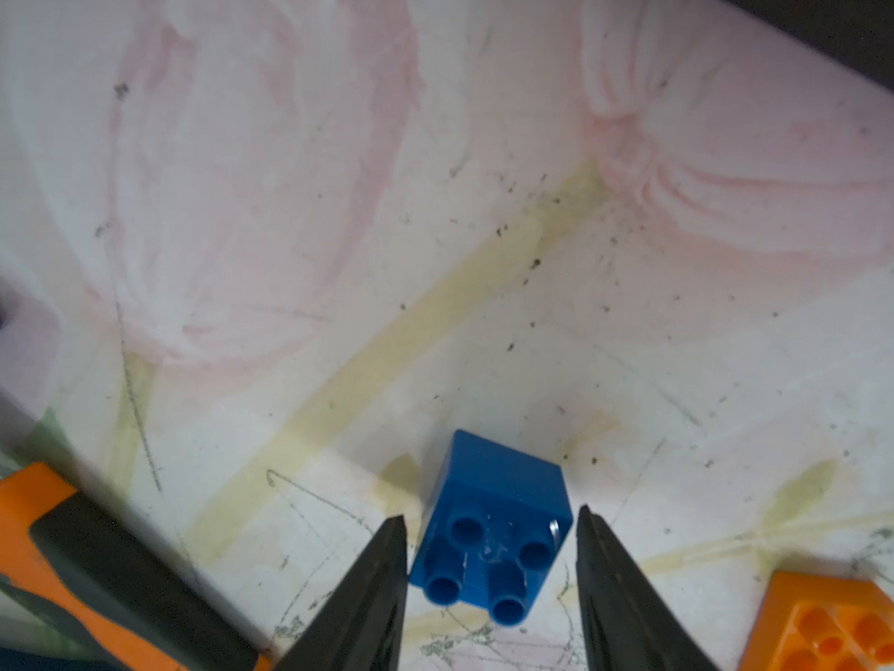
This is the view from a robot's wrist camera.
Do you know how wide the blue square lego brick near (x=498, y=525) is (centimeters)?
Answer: about 3.0 centimeters
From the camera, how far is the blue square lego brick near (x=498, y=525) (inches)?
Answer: about 3.3 inches
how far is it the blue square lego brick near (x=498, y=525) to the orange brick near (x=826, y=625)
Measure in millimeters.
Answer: about 99 millimeters
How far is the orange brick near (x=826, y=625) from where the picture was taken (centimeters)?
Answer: about 10.3 centimeters
